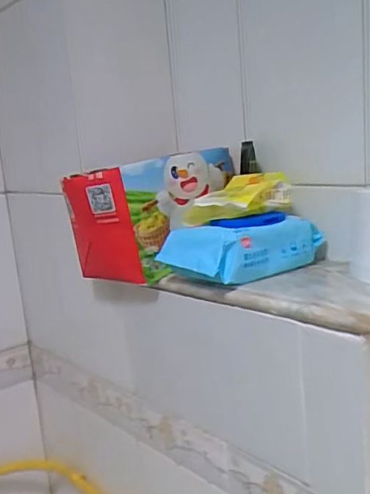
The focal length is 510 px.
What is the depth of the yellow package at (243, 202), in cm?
64.0
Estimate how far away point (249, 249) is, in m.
0.60
